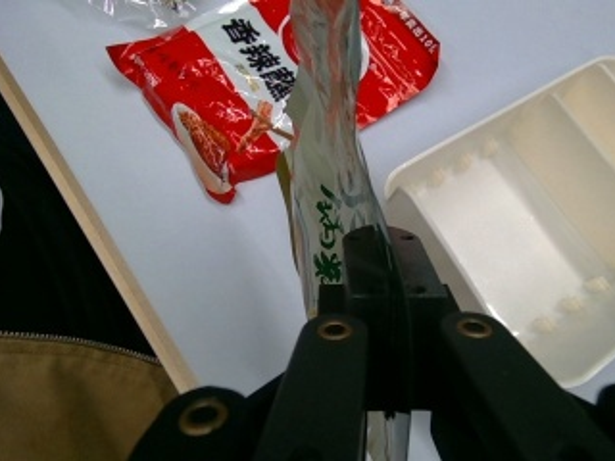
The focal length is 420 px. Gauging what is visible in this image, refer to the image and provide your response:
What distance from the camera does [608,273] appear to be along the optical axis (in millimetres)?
278

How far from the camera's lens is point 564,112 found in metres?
0.26

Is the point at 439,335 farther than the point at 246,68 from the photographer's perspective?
No

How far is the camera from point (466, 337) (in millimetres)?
66

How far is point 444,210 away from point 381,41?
5.87 inches

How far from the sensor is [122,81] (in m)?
0.33

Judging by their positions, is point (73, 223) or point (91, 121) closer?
point (91, 121)

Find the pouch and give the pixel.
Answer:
(327,173)

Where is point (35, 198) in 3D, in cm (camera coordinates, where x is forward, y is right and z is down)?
(35.1, -21.6, -2.5)

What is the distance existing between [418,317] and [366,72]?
11.64 inches

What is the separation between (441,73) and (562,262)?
17.9 cm

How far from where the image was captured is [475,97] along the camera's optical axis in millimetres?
335

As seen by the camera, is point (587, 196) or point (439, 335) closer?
point (439, 335)

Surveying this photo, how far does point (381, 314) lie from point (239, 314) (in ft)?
0.69

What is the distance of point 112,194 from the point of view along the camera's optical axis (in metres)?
0.30

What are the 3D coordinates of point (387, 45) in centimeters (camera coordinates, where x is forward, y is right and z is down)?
(33.3, 6.5, -15.0)

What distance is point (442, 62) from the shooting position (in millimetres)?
345

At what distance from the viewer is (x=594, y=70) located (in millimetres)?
273
